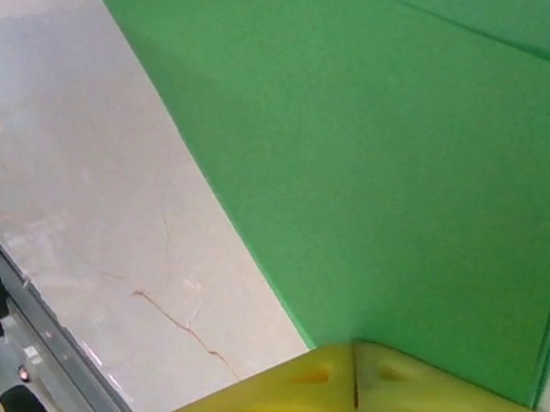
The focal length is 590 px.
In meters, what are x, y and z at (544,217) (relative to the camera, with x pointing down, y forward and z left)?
(0.001, 0.058, -0.028)

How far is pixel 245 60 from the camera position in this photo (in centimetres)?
8.8

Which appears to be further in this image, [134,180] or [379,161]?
[134,180]

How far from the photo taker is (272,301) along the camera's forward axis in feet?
0.365

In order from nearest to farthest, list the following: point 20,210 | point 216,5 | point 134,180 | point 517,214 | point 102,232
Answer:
point 517,214 → point 216,5 → point 134,180 → point 102,232 → point 20,210

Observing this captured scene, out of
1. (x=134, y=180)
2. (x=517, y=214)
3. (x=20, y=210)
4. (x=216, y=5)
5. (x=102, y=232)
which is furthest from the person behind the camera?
(x=20, y=210)

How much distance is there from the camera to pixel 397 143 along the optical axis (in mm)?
70

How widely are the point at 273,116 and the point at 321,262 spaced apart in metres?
0.024

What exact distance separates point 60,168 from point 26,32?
3.9 centimetres

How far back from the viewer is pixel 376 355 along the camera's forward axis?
0.280 ft

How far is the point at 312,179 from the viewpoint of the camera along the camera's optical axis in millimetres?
86

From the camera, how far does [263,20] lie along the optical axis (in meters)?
0.082

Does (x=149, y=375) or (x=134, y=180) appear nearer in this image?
(x=134, y=180)

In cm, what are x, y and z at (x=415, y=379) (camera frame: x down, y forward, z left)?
(2.3, 7.8, -1.9)

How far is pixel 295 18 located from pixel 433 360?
0.050 metres

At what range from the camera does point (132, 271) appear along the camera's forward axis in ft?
0.533

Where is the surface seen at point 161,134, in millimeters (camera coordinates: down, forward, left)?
(-15, 122, 23)

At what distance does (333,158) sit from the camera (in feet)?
0.264

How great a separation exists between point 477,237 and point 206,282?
7.6 cm

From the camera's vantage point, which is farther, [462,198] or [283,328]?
[283,328]

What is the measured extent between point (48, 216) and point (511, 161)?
0.178 m

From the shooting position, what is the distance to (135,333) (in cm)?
18.0

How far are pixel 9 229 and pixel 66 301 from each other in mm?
52
